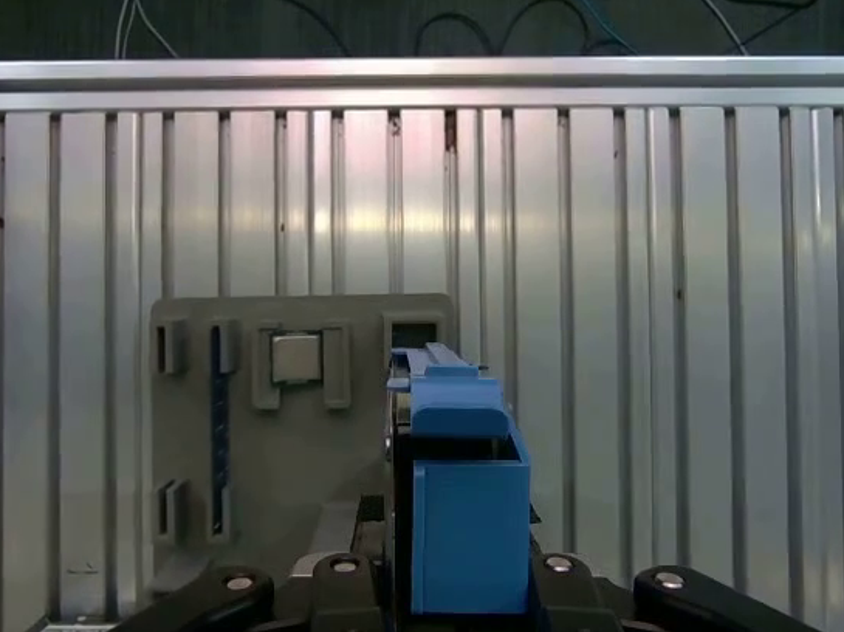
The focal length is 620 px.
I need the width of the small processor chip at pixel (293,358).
33 mm
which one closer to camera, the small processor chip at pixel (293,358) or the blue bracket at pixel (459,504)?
The blue bracket
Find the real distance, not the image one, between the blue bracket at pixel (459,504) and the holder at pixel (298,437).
322 mm
